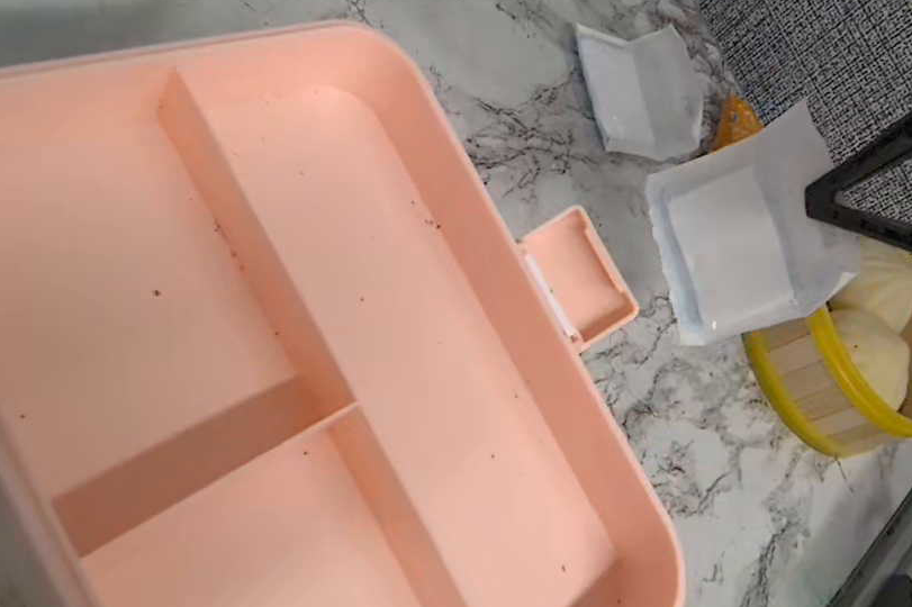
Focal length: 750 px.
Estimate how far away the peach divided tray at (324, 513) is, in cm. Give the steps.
Actual size ≈ 19.6 cm
Edge pixels: (25, 592), (617, 277)
Size in pixels = sqrt((617 - 25)^2 + (592 - 277)^2) = 671 px
Distance from the camera = focal length * actual size / size in pixels = 750 * 19.6 / 671 = 21.9 cm
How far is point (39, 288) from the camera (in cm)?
18.4
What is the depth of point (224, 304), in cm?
20.9
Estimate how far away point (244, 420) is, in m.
0.202
